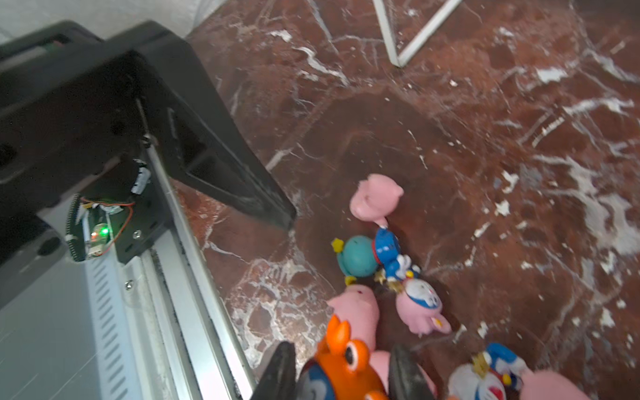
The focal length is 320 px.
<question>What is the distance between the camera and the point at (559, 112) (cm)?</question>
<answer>24 centimeters</answer>
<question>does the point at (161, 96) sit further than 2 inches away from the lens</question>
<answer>Yes</answer>
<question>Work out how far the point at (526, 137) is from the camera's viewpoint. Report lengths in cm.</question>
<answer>24 centimeters</answer>
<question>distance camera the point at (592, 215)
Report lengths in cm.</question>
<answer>20 centimeters</answer>
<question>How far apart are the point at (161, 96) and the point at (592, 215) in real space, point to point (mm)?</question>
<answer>259 millimeters</answer>
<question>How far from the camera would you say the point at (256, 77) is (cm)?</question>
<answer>43 centimeters</answer>
